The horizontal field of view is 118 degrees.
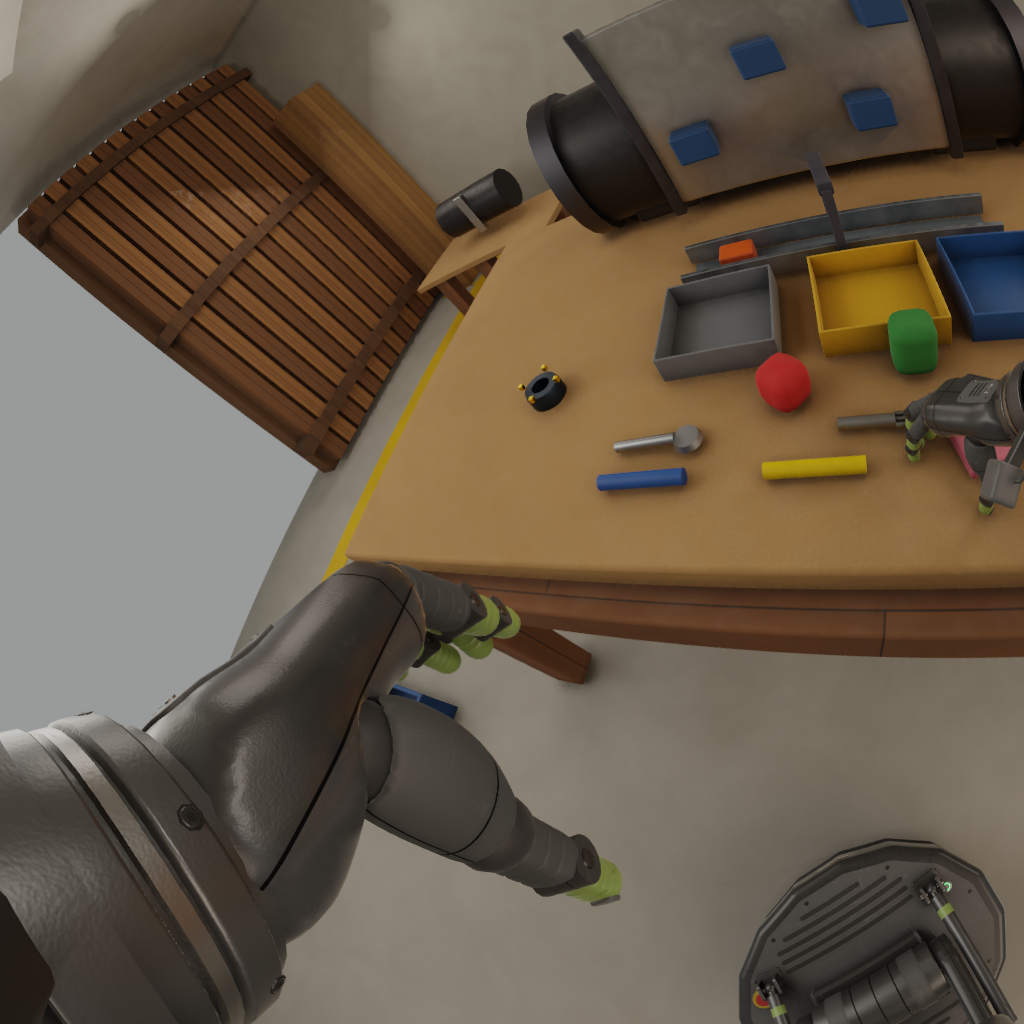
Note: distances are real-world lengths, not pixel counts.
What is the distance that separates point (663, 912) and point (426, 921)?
31.42 inches

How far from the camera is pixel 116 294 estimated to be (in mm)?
2145

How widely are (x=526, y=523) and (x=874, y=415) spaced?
1.592ft

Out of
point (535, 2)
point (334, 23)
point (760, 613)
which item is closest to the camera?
point (760, 613)

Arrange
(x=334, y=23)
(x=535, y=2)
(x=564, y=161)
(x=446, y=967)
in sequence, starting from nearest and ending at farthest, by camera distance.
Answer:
(x=564, y=161)
(x=446, y=967)
(x=535, y=2)
(x=334, y=23)

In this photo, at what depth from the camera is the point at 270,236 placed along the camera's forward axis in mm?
2814

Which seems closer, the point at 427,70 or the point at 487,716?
the point at 487,716

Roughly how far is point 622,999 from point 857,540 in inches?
49.18

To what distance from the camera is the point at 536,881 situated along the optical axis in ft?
0.36

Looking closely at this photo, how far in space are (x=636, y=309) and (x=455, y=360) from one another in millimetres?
489

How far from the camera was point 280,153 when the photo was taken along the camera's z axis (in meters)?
2.77

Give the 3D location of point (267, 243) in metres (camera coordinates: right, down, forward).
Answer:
(-1.674, -1.839, 2.792)

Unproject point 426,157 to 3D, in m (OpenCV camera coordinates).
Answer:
(-0.640, -2.656, 3.048)

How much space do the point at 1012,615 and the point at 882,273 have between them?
1.647 feet

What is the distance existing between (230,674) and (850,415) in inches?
24.27

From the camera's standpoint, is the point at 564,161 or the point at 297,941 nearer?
the point at 564,161

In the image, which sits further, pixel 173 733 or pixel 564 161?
pixel 564 161

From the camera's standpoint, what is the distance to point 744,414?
579 millimetres

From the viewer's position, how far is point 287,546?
324.6cm

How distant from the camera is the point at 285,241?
2895 mm

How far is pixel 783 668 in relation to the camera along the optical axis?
3.536 feet

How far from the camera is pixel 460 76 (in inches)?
93.80

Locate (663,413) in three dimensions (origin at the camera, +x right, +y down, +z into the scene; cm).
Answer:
(21.2, -13.8, 66.6)
